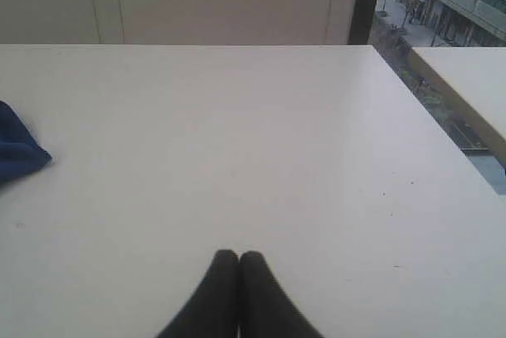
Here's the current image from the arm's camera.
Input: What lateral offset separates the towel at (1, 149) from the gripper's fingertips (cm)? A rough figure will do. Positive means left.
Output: 22
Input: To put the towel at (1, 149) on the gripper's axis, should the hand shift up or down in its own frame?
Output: down
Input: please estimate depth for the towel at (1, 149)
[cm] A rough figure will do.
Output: 40
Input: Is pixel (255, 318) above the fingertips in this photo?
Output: no
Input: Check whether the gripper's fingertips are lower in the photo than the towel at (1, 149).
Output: yes
